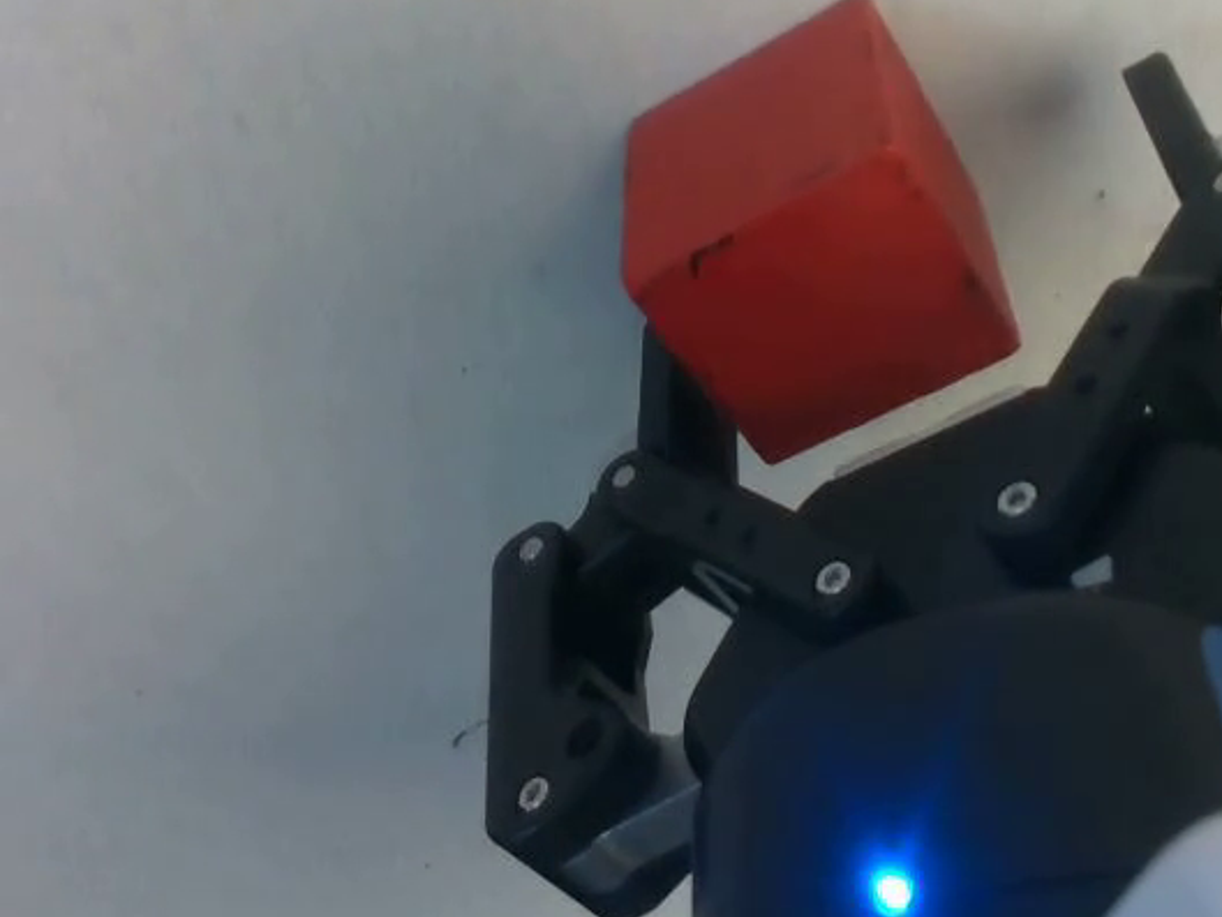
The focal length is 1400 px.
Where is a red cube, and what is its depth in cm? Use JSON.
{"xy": [809, 257], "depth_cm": 21.8}
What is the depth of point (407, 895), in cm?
43.6
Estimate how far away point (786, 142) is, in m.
0.223
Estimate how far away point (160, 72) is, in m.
0.250
